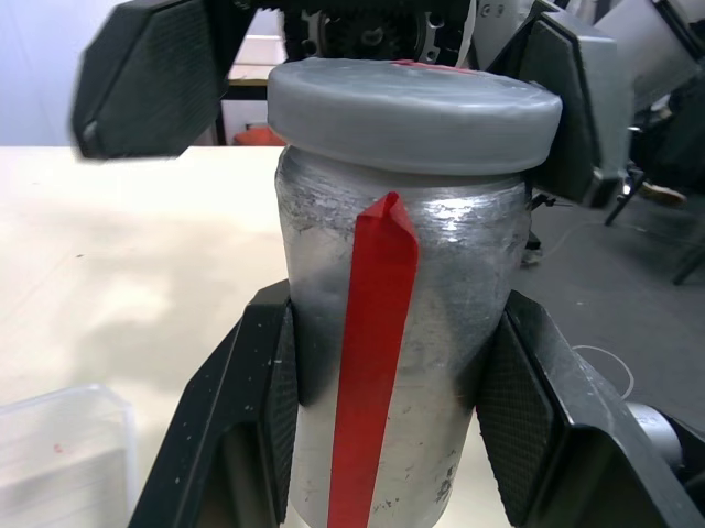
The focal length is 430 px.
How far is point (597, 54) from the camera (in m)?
0.065
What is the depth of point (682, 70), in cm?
24.8
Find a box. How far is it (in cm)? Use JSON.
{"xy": [61, 455], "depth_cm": 23.5}
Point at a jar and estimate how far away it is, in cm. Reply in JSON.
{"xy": [391, 364], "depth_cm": 7.0}
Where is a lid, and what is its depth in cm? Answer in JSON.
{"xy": [413, 110], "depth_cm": 5.6}
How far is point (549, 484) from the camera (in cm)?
6.2
